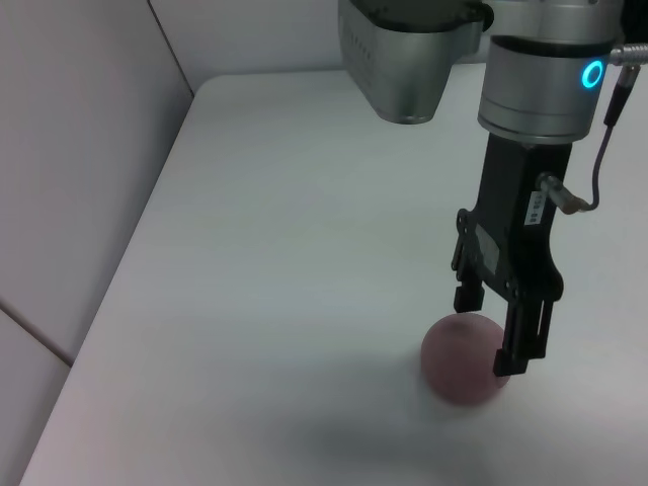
Is the separation between the grey wall panel at pixel (72, 151) and the camera under 0.3 metres?
no
between the spot at pixel (638, 50) and the spot at pixel (316, 258) which is further from camera
Use a full sentence.
Measured from the camera, the farther of the spot at pixel (638, 50) and the spot at pixel (316, 258) is the spot at pixel (316, 258).
The spot at pixel (88, 447) — depth? Use a full sentence.
From the viewpoint of this photo, the spot at pixel (88, 447) is 0.514 metres away.
Report the depth value at the spot at pixel (103, 429). Use a full sentence.
The scene depth at the spot at pixel (103, 429) is 0.521 metres.
How far into the scene is the spot at pixel (591, 335), counting from the camera? Use a full sentence.
The spot at pixel (591, 335) sits 0.494 metres from the camera.
Need depth of the spot at pixel (286, 315) from the camera. Use a full sentence.
The distance between the lens and the spot at pixel (286, 315) is 0.553 metres.
